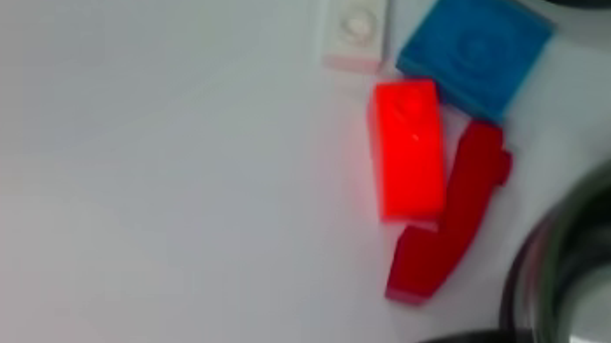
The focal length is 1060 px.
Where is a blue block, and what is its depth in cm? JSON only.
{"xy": [477, 46], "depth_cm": 28.2}
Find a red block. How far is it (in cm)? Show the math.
Position in the image: (408, 147)
Edges: (399, 79), (417, 222)
Apparent size = √((417 - 399)² + (222 - 79)²) = 144 px
Real size ≈ 3.6 cm
Depth = focal length · real size / apparent size = 1060 · 3.6 / 144 = 26.5 cm
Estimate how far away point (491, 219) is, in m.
0.27
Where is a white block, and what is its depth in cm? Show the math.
Position in the image: (358, 7)
Edges: (328, 8), (386, 13)
Apparent size = √((386 - 328)² + (13 - 8)²) = 58 px
Real size ≈ 1.6 cm
Depth = focal length · real size / apparent size = 1060 · 1.6 / 58 = 29.2 cm
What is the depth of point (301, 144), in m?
0.27
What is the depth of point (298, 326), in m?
0.26
